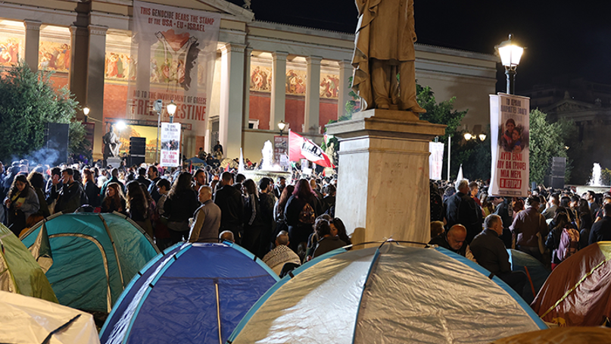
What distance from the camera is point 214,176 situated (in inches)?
768

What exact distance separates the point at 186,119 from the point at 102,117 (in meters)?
8.66

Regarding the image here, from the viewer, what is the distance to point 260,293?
6.07 metres

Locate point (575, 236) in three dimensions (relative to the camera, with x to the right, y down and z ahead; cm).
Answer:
(424, 102, 972)

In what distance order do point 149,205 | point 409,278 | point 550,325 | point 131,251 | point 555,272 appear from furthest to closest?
1. point 149,205
2. point 131,251
3. point 555,272
4. point 550,325
5. point 409,278

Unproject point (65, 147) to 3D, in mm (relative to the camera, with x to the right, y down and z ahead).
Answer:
(-7694, -779, 22384)

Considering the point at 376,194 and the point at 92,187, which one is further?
the point at 92,187

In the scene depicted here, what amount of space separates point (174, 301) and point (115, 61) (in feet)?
164

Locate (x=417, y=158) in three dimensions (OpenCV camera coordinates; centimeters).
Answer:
(136, -16, 774)

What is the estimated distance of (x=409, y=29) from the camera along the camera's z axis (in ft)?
26.4

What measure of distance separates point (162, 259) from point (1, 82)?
3564 cm

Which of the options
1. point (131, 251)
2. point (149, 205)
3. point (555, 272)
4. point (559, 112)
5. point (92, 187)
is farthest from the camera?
point (559, 112)

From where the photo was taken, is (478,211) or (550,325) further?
(478,211)

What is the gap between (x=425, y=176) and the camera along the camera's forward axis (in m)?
7.76

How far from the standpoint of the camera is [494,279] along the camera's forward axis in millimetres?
4612

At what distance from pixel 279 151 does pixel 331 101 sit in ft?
112

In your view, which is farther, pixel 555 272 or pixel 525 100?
pixel 525 100

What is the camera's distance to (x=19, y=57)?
49.3 metres

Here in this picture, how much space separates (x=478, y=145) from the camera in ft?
181

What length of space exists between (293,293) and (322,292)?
26cm

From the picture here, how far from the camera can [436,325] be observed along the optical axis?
14.2ft

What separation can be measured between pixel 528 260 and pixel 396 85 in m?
3.42

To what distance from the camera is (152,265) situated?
6.67m
